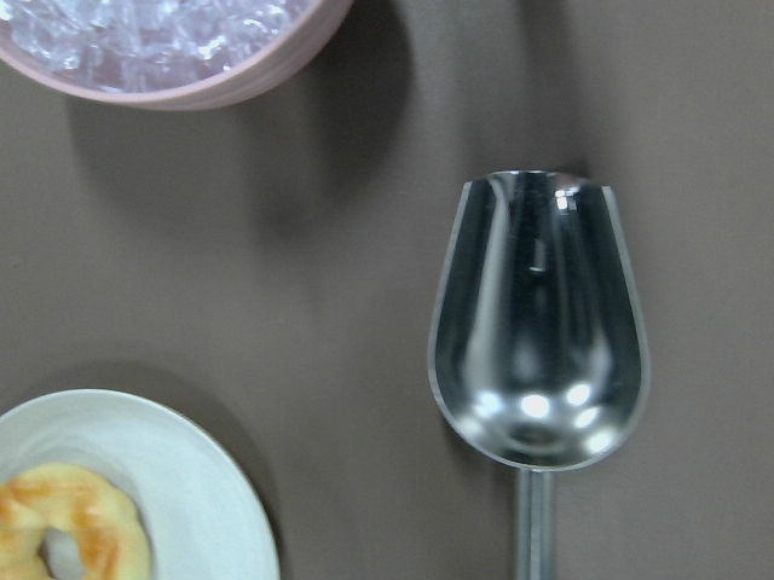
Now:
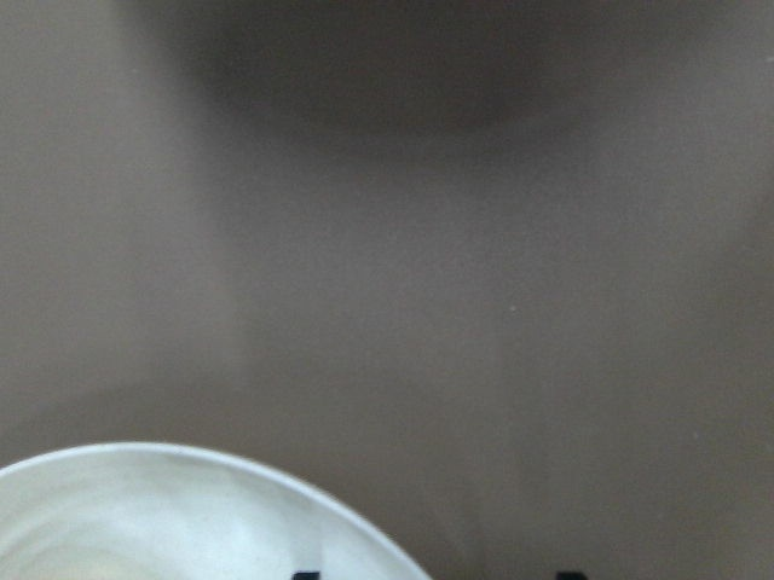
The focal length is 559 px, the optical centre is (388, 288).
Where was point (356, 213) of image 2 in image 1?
[207, 266]
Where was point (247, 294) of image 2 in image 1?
[154, 308]
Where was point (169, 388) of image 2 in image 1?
[117, 356]
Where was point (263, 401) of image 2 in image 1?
[163, 362]
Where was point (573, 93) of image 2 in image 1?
[310, 207]
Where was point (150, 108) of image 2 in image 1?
[105, 213]
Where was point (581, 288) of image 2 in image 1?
[315, 304]
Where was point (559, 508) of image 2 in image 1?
[307, 413]
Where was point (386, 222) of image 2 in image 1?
[222, 271]
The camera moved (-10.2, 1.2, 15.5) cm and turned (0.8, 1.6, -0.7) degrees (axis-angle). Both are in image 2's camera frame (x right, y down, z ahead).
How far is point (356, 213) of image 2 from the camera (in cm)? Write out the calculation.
Same point in image 1: (207, 266)
Lens distortion: small
Without the rotation = (207, 266) rotated by (-0.8, -1.6, 0.7) degrees = (190, 271)
Shift in x = 190 - 356 = -166 px
Pixels from centre = 190 - 388 = -198 px
Depth = (focal length * move right - pixels from centre * move ahead) / shift = (559 * (-10.2) - (-198) * 15.5) / (-166) = (-5701.8 - (-3069)) / (-166) = -2632.8 / (-166) = 15.9 cm
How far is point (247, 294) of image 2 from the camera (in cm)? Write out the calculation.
Same point in image 1: (154, 308)
Lens distortion: small
Without the rotation = (154, 308) rotated by (-0.8, -1.6, 0.7) degrees = (135, 313)
Shift in x = 135 - 247 = -112 px
Pixels from centre = 135 - 388 = -253 px
Depth = (focal length * move right - pixels from centre * move ahead) / shift = (559 * (-10.2) - (-253) * 15.5) / (-112) = (-5701.8 - (-3921.5)) / (-112) = -1780.3 / (-112) = 15.9 cm
